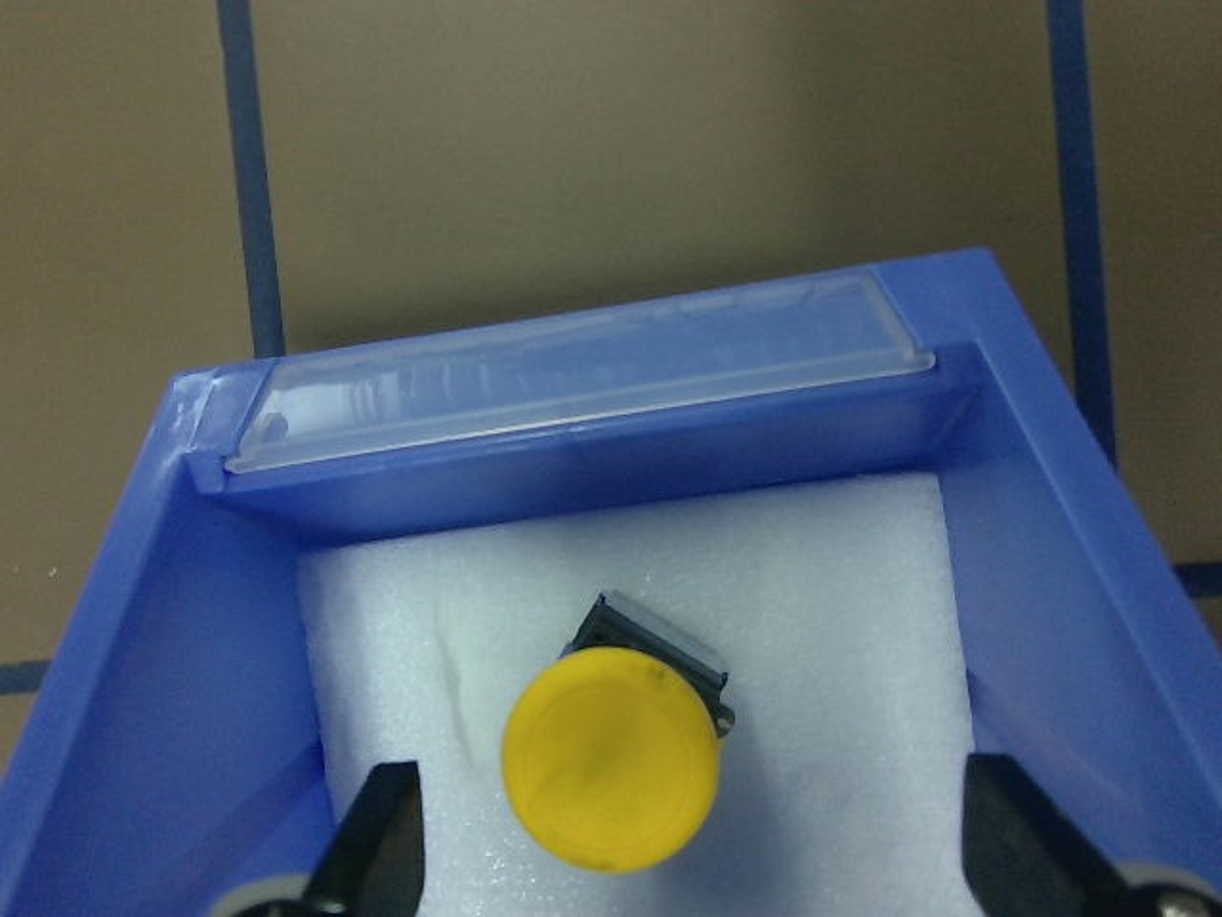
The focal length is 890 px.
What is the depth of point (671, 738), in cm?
15.0
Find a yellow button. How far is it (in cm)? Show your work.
Position in the image: (608, 749)
Opposite edges: (610, 648), (610, 870)
Size in the image = 870 - 648 = 222 px
True size: about 3.8 cm
Distance = focal length * true size / size in the image = 890 * 3.8 / 222 = 15.2 cm
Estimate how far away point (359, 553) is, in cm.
23.8
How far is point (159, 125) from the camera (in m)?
0.266
